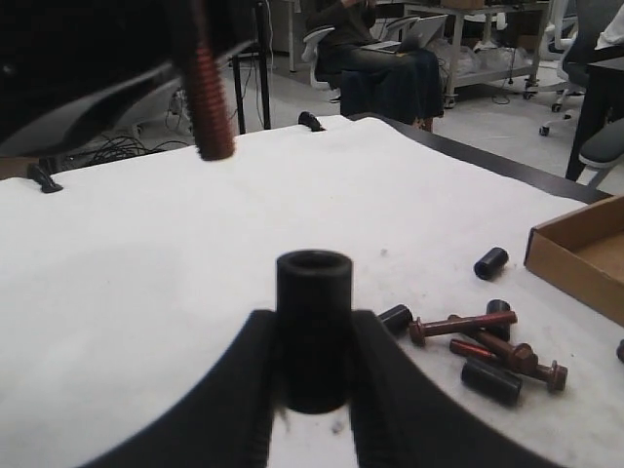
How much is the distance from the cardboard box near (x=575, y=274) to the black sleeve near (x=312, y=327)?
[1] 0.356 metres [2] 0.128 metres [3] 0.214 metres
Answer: 1
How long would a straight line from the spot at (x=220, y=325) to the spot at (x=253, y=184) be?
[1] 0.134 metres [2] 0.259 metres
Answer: 2
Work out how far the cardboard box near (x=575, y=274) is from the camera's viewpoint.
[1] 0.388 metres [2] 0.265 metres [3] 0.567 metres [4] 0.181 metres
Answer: 1
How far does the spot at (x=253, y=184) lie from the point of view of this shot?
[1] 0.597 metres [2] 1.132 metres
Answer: 1
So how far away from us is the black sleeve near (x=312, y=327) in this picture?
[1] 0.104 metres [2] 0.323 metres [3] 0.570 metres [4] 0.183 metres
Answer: 1
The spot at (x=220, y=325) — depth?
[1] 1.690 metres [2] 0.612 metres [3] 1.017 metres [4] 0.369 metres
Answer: 4
